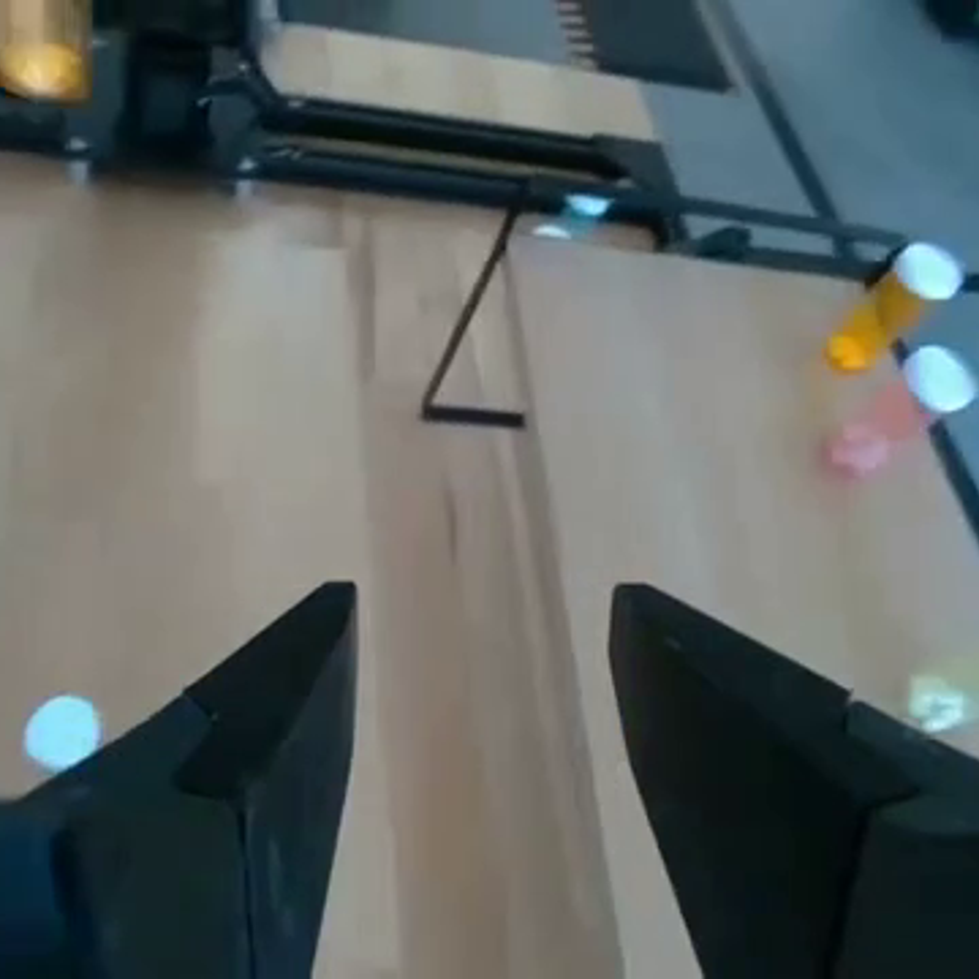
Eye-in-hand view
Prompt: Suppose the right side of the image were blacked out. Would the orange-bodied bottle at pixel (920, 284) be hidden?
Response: yes

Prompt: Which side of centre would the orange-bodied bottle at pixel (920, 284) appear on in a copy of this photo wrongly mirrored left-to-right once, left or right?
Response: left

